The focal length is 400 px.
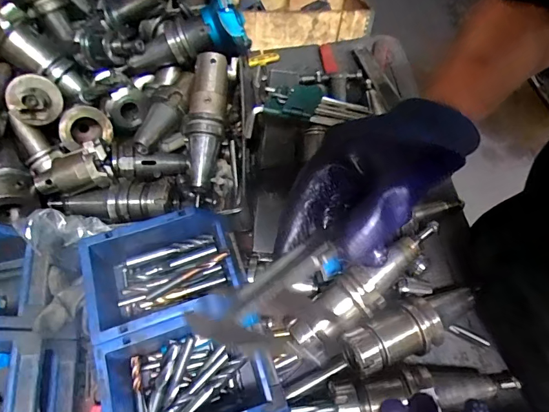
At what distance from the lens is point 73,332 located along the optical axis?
1.493 feet

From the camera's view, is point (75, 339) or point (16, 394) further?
point (75, 339)

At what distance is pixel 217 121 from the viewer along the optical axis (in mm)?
498

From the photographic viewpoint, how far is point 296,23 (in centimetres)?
122.2

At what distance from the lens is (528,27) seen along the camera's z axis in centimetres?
31.4

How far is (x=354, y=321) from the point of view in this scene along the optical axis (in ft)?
1.385

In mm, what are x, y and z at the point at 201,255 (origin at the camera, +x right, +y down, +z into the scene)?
(-82, 55, 442)

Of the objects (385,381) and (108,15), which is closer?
(385,381)

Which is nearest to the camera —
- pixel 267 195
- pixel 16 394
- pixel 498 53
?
pixel 498 53

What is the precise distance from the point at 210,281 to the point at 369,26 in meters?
1.146

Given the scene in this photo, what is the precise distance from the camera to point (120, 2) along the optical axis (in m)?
0.566

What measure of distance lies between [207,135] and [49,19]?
1.116 feet

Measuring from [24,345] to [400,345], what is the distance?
14.68 inches

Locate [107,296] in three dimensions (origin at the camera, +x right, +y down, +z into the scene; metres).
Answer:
(-0.178, 0.096, 0.422)

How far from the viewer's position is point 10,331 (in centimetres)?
38.0

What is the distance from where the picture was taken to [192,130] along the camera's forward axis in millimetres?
493

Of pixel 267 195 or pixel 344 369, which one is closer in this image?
pixel 344 369

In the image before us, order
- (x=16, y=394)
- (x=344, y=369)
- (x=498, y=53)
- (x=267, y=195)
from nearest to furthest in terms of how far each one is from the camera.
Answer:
(x=498, y=53) < (x=16, y=394) < (x=344, y=369) < (x=267, y=195)

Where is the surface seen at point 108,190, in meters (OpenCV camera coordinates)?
(-0.200, -0.019, 0.477)

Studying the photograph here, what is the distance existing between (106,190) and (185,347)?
214 millimetres

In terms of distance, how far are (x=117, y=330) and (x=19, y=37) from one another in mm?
432

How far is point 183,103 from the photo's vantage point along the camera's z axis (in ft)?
1.728

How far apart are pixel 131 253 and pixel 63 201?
130mm
